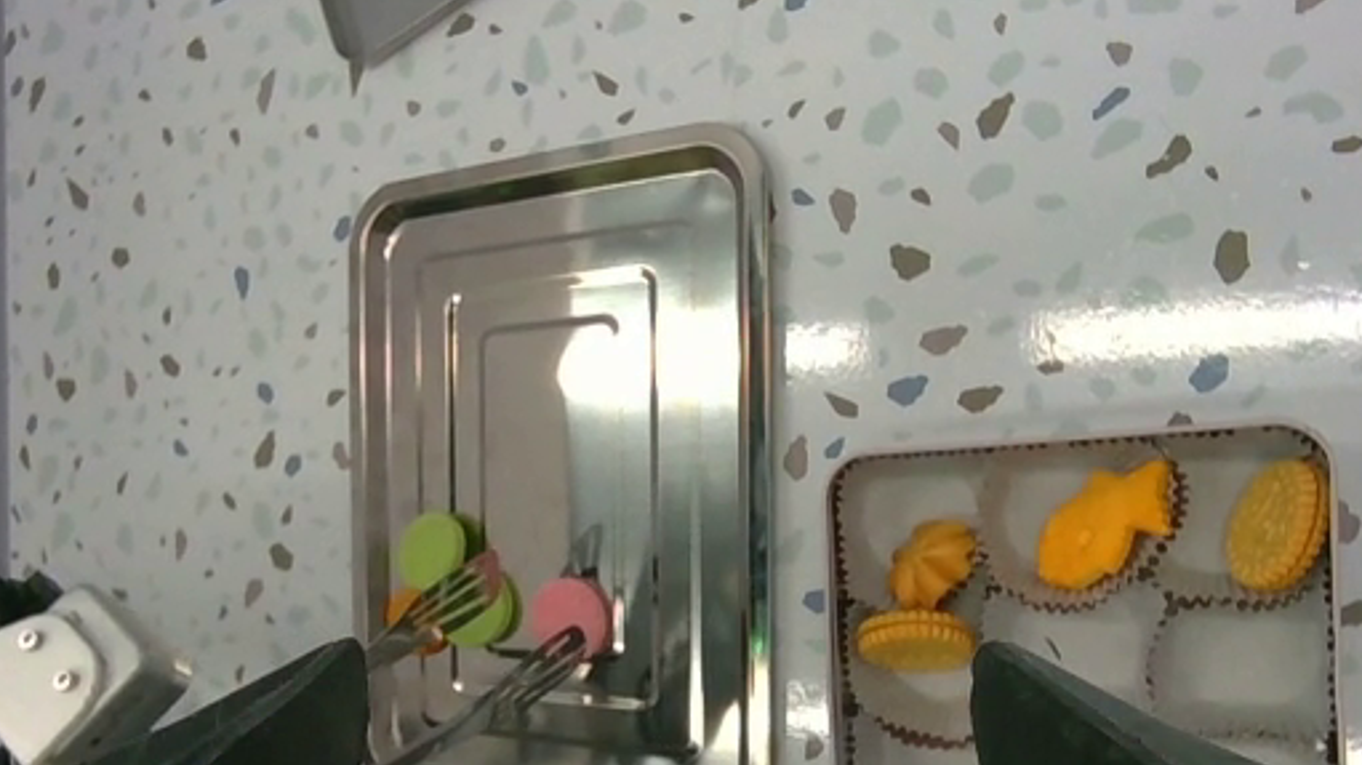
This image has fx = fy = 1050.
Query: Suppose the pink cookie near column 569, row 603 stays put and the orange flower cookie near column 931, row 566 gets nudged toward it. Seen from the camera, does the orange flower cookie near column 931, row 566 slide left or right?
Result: left
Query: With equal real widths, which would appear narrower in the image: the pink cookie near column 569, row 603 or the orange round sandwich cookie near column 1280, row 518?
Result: the pink cookie
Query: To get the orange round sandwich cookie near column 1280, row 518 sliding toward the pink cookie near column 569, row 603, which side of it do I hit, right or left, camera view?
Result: right
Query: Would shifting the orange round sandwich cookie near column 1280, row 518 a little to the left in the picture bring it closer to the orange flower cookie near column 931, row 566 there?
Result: yes
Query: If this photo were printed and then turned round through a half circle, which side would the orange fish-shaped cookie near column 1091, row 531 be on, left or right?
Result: left
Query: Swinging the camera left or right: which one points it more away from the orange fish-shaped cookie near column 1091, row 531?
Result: left
